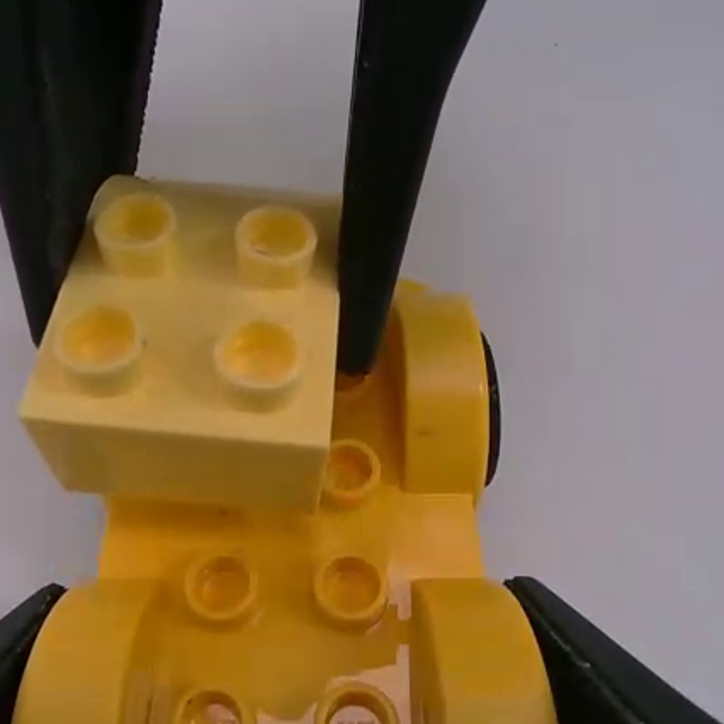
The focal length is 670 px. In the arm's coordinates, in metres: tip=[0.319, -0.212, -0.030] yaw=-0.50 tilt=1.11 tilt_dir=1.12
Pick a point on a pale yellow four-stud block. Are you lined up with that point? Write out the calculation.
Pale yellow four-stud block: at (197, 330)
Spot straight below the gripper: (293, 619)
Offset right in the picture: about -0.007 m
Offset up in the picture: about 0.019 m
Picture right, in the arm's axes = (cos(yaw), sin(yaw)) = (cos(-0.50), sin(-0.50)) = (0.878, -0.479)
Picture up, in the arm's axes = (-sin(yaw), cos(yaw)) = (0.479, 0.878)
Move = offset right * picture right + offset up * picture up = -0.007 * (0.878, -0.479) + 0.019 * (0.479, 0.878) = (0.003, 0.020) m
New position = tip + move = (0.319, -0.212) + (0.003, 0.020) = (0.322, -0.192) m
Length of the move = sqrt(0.003^2 + 0.020^2) = 0.02022 m
Lined up (within 0.02 m)? 0.02022 >= 0.02, so no
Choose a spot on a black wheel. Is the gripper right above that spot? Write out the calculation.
Black wheel: at (493, 410)
Spot straight below the gripper: (293, 619)
Offset right in the picture: about 0.030 m
Offset up in the picture: about 0.024 m
Picture right, in the arm's axes = (cos(yaw), sin(yaw)) = (cos(-0.50), sin(-0.50)) = (0.878, -0.479)
Picture up, in the arm's axes = (-sin(yaw), cos(yaw)) = (0.479, 0.878)
Move = offset right * picture right + offset up * picture up = 0.030 * (0.878, -0.479) + 0.024 * (0.479, 0.878) = (0.038, 0.007) m
New position = tip + move = (0.319, -0.212) + (0.038, 0.007) = (0.357, -0.205) m
Length of the move = sqrt(0.038^2 + 0.007^2) = 0.039 m
Lined up (within 0.02 m)? 0.039 >= 0.02, so no
